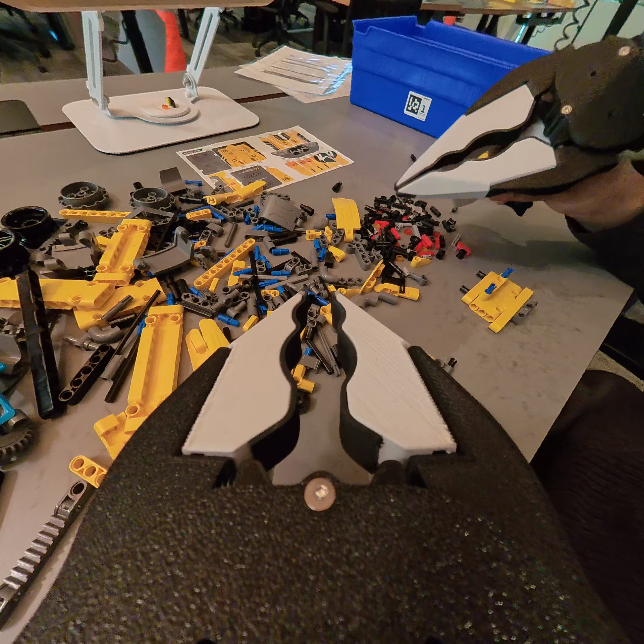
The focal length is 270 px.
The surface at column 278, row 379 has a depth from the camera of 0.082 m.
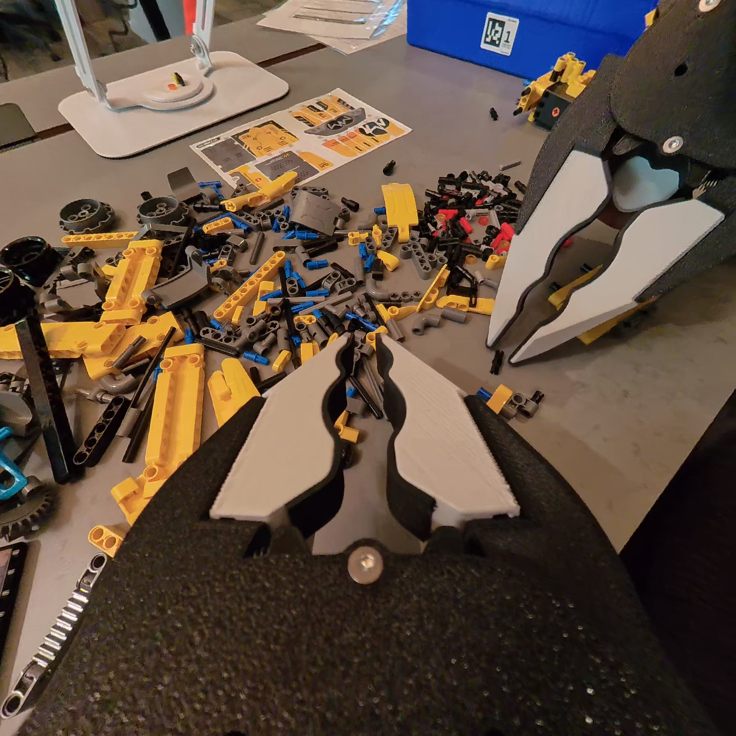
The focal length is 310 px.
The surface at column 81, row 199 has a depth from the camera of 0.253 m.
